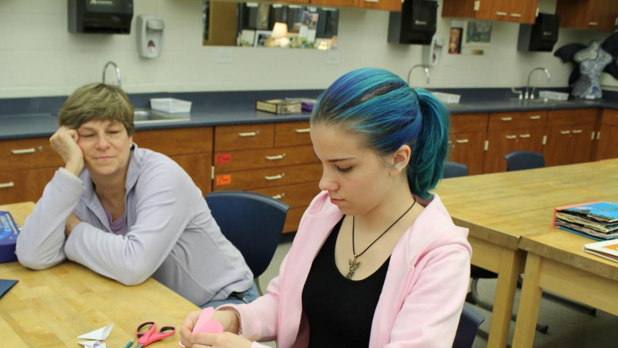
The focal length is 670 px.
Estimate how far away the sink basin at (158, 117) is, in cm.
431.2
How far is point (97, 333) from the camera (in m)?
1.52
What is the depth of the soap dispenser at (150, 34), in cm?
439.5
